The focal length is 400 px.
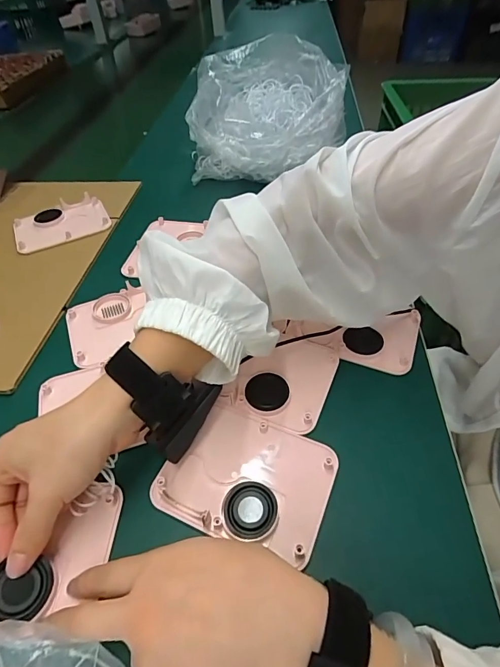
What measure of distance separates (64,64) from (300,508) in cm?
140.1

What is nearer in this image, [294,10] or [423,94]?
[423,94]

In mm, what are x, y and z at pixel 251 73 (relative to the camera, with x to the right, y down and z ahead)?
(3, -457, 684)

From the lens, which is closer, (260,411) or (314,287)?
(314,287)

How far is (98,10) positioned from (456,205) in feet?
6.13

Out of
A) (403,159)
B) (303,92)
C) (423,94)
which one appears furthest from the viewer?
(423,94)

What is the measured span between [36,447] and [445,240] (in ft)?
0.99

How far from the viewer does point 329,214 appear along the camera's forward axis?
282 millimetres

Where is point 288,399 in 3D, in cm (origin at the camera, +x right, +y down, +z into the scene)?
(3.4, 5.8, 36.2)

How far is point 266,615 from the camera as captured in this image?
0.648 feet

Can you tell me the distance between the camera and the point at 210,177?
656 mm

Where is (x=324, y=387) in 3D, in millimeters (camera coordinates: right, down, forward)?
(69, 49, 378)

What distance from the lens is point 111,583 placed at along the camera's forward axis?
9.69 inches

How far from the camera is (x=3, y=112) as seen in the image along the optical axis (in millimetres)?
1014

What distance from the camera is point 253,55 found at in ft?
2.21

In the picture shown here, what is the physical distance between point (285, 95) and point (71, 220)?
1.282ft

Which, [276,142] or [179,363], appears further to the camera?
[276,142]

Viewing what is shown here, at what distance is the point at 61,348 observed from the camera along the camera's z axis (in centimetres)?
41.9

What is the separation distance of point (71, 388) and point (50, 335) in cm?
8.5

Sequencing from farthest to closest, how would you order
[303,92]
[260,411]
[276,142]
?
1. [303,92]
2. [276,142]
3. [260,411]

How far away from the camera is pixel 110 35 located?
1.56 m

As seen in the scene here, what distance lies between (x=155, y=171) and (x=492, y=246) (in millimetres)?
606

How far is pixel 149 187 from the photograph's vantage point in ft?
2.19
